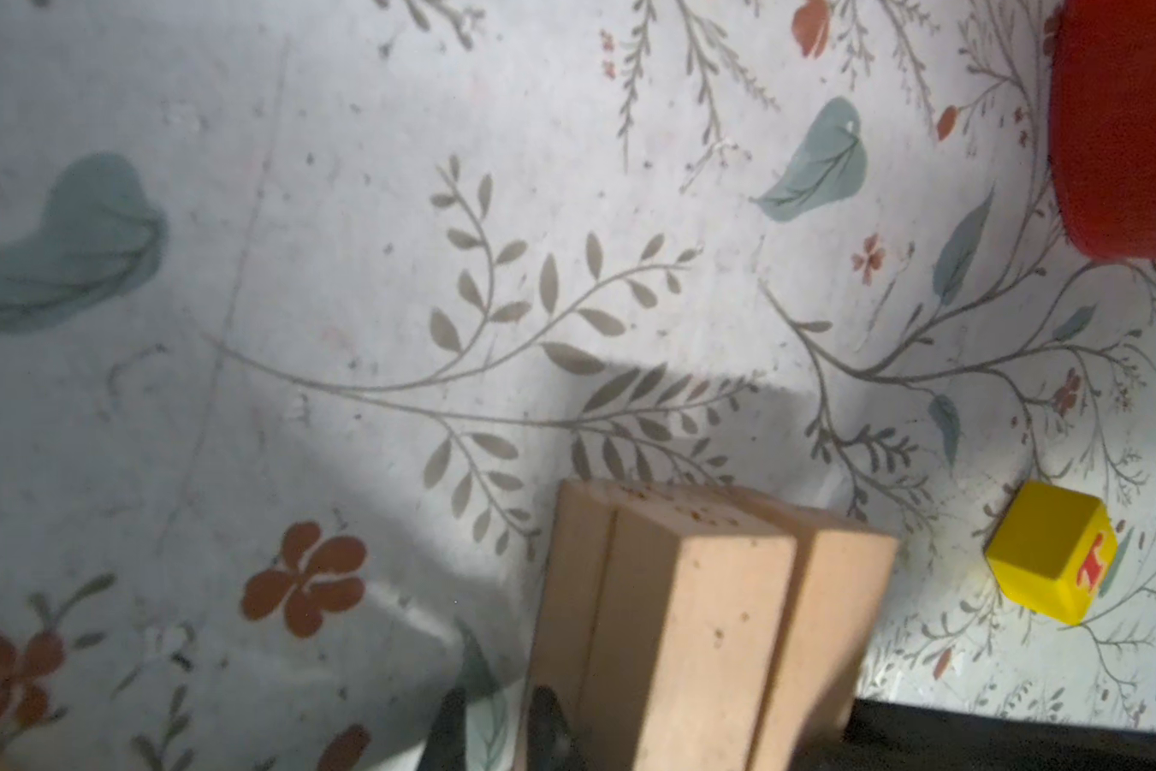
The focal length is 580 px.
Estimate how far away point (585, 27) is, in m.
0.09
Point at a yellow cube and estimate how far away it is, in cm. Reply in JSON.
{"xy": [1052, 563], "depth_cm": 17.1}
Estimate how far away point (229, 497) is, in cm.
7.7
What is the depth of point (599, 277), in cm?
9.8
